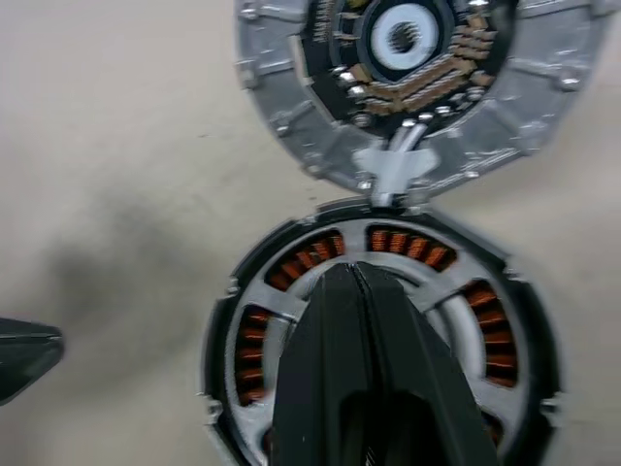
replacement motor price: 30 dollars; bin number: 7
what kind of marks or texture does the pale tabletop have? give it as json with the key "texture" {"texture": "smudged with dark, blurry patches"}
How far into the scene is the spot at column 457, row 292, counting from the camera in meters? About 0.102 metres.
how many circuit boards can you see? just one
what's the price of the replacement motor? 30 dollars
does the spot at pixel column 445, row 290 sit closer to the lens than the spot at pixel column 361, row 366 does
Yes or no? No.
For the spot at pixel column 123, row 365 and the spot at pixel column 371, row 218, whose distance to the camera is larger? The spot at pixel column 123, row 365.
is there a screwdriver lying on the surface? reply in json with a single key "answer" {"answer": "no"}
